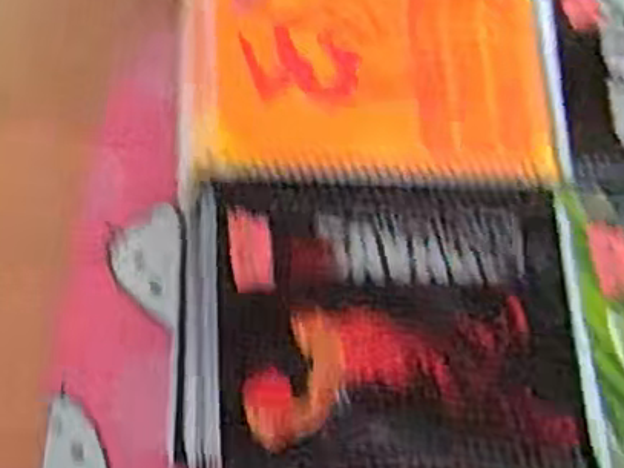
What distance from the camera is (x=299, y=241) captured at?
1.780 feet

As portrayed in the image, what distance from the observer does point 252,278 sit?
0.53 meters

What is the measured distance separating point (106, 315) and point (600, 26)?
0.35 m

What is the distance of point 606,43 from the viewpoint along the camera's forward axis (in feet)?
2.01

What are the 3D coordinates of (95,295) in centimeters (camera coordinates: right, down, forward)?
(-13.9, 4.0, 58.8)

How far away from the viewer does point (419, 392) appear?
535 mm

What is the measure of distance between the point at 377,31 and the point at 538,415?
0.771 ft

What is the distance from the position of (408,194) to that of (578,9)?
0.16 metres

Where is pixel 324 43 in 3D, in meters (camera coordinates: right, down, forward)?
(0.006, -0.116, 0.574)

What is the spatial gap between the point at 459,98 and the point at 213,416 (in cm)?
23.7

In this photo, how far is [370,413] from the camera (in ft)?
1.73

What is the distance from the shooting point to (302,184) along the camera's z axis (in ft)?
1.82

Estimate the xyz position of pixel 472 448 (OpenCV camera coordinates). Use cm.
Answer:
(8.0, 11.2, 53.4)

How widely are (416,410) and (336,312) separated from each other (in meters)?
0.07

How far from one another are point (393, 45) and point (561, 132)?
11.0 centimetres

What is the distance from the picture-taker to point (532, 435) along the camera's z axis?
0.54 metres

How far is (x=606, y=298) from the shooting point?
1.860ft

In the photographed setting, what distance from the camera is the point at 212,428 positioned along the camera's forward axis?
512mm
